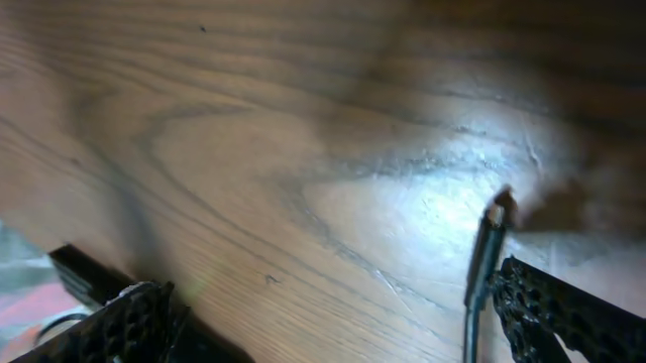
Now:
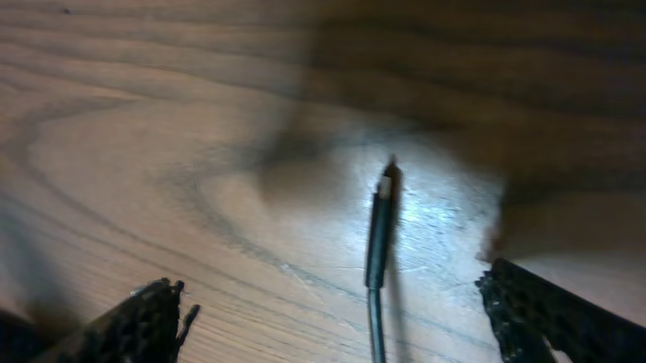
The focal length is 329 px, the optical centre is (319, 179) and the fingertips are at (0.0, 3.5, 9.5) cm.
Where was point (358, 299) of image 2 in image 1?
[447, 312]
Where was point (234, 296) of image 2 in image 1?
[322, 291]
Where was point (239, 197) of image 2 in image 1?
[341, 204]
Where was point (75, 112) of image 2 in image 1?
[198, 114]
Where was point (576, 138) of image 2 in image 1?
out of view
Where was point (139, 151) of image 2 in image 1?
[251, 153]
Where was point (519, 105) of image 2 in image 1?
out of view
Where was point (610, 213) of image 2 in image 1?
out of view
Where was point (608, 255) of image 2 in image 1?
out of view
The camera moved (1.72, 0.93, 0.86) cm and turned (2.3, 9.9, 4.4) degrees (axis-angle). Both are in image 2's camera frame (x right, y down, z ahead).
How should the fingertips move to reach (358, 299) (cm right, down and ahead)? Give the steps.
Match in image 1: (447, 312)
Lens distortion: small
Corrected for the turn = (447, 312) rotated by (-2.3, -9.9, -4.4) degrees = (396, 312)
Disparity in x = 396 - 358 = 38 px
Pixels from centre = 396 - 319 = 77 px
Depth = (focal length * move right - pixels from centre * move ahead) / disparity = (329 * 1.72 - 77 * 0.86) / 38 = (565.88 - 66.22) / 38 = 499.66 / 38 = 13.1 cm
Right of the camera = (x - centre x) * depth / focal length = (358 - 319) * 13.1 / 329 = 1.6 cm
Down from the camera = (y - centre y) * depth / focal length = (299 - 179) * 13.1 / 329 = 4.8 cm
From the fingertips = (right, down, depth) - fingertips = (1.6, 4.8, 13.1) - (0.0, 3.5, 9.5) = (1.6, 1.3, 3.6) cm
Between the fingers? no
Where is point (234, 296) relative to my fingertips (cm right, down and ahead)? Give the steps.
Match in image 1: (322, 291)
Lens distortion: small
Corrected for the turn = (322, 291) rotated by (-2.3, -9.9, -4.4) degrees = (274, 309)
Disparity in x = 274 - 234 = 40 px
Pixels from centre = 274 - 319 = -45 px
Depth = (focal length * move right - pixels from centre * move ahead) / disparity = (329 * 1.72 - (-45) * 0.86) / 40 = (565.88 - (-38.7)) / 40 = 604.58 / 40 = 15.1 cm
Right of the camera = (x - centre x) * depth / focal length = (234 - 319) * 15.1 / 329 = -3.9 cm
Down from the camera = (y - centre y) * depth / focal length = (296 - 179) * 15.1 / 329 = 5.4 cm
From the fingertips = (right, down, depth) - fingertips = (-3.9, 5.4, 15.1) - (0.0, 3.5, 9.5) = (-3.9, 1.9, 5.6) cm
Between the fingers? no
